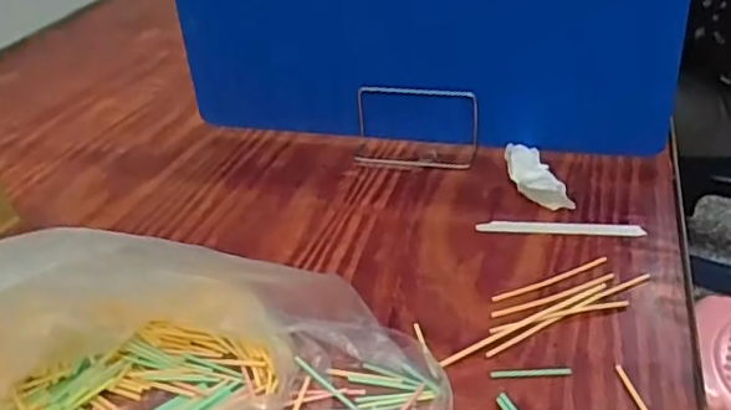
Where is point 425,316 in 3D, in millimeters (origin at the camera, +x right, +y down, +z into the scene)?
(53, 99, 618)

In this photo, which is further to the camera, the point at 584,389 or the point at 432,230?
the point at 432,230

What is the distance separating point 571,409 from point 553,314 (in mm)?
100

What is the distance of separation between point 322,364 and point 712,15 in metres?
0.804

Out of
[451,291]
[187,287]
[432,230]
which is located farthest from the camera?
[432,230]

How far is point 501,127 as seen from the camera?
0.858 m

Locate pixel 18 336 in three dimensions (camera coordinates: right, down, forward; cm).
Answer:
(-26.9, 10.2, 54.0)

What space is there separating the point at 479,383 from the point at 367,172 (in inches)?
13.78

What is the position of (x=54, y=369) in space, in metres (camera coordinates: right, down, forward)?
(-0.247, 0.131, 0.554)

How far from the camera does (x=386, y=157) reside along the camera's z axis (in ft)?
2.865

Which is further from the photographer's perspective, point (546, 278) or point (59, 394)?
point (546, 278)

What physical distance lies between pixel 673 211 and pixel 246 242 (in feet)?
1.450

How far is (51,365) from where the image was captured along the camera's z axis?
1.827ft

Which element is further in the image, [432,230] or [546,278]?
[432,230]

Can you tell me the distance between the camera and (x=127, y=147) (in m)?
0.936

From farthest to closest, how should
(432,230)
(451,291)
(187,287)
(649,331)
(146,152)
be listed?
(146,152)
(432,230)
(451,291)
(649,331)
(187,287)

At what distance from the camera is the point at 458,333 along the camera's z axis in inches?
23.42

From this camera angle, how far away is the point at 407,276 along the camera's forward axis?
2.177 ft

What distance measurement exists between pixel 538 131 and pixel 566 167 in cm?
6.3

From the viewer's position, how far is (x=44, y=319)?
543 mm

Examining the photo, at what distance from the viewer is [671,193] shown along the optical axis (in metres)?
0.747

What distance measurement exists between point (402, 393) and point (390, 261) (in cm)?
16.7

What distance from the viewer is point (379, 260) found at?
68.5cm
